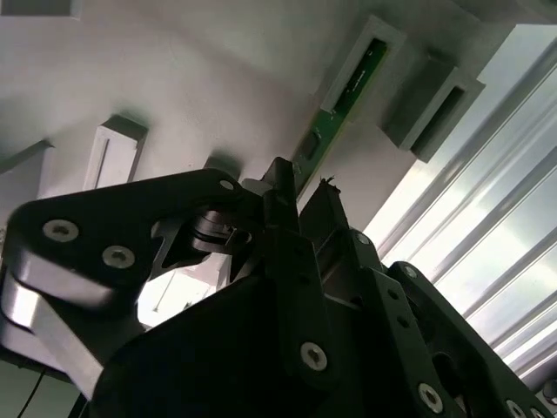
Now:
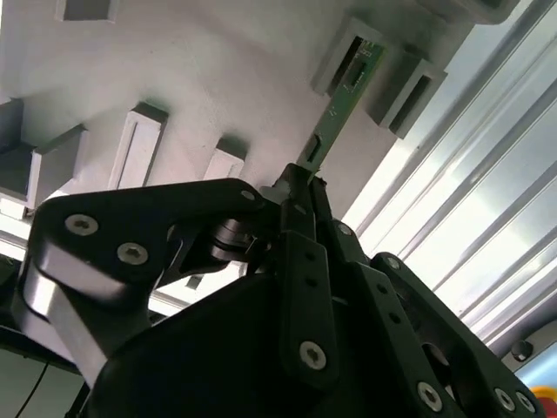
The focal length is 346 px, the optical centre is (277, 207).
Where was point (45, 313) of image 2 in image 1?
on the gripper
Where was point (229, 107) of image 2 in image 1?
[218, 122]
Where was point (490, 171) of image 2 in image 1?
[524, 198]
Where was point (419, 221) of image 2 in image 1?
[438, 252]
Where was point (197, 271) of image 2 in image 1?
on the gripper
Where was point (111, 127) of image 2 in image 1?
[81, 144]
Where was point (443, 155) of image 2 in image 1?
[470, 181]
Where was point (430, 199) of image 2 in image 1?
[453, 228]
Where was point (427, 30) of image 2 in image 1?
[459, 32]
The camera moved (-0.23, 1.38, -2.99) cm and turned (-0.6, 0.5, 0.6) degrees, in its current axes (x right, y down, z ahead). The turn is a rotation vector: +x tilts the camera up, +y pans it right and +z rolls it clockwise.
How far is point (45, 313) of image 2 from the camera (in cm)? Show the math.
In image 1: it moves with the camera, so can't triangulate
Estimated depth ≈ 7.1 cm
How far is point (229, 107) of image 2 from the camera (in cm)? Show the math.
In image 1: (218, 122)
Lens distortion: small
Without the rotation = (218, 122) rotated by (0.6, -0.5, -0.6) degrees = (214, 119)
Disparity in x = 214 - 229 = -15 px
Pixels from centre = 214 - 277 = -63 px
Depth = (focal length · move right - pixels from centre · move ahead) / disparity = (346 · (-0.23) - (-63) · (-2.99)) / (-15) = (-79.58 - 188.37) / (-15) = -267.95 / (-15) = 17.9 cm
